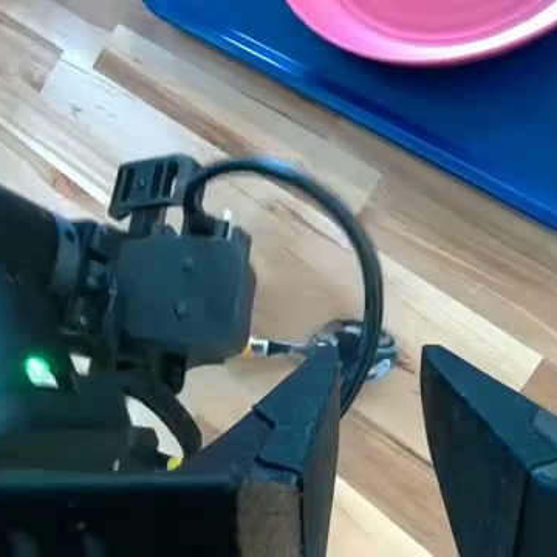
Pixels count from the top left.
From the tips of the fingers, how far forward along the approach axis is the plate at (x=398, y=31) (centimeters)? Roughly 26.9 cm.
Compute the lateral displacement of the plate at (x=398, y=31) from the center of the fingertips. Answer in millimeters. 28 mm right.
